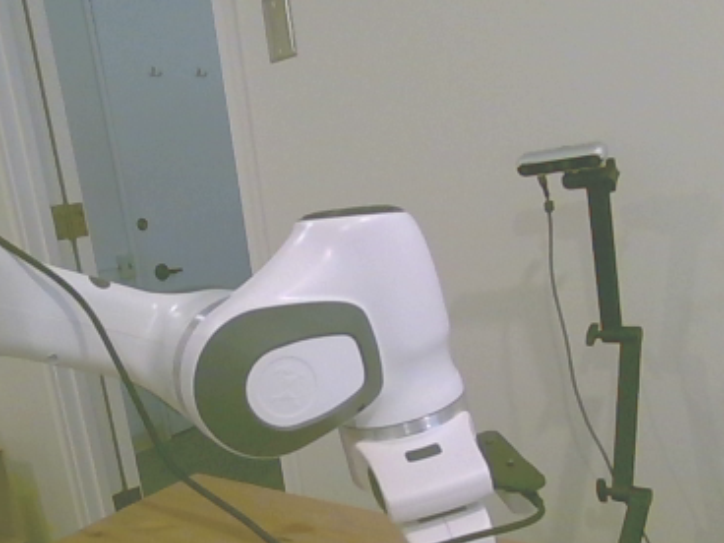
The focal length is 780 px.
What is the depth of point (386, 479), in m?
0.454
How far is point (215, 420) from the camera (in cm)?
42.6
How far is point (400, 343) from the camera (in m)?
0.458
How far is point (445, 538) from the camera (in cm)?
43.9
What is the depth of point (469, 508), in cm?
44.8
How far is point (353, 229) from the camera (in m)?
0.444
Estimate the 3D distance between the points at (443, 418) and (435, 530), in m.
0.072
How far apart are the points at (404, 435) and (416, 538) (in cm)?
6.5
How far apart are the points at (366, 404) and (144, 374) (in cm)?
16.3
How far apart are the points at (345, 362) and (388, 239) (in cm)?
7.9
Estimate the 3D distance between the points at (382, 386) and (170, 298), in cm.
16.6
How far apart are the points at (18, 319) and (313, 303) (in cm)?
18.3
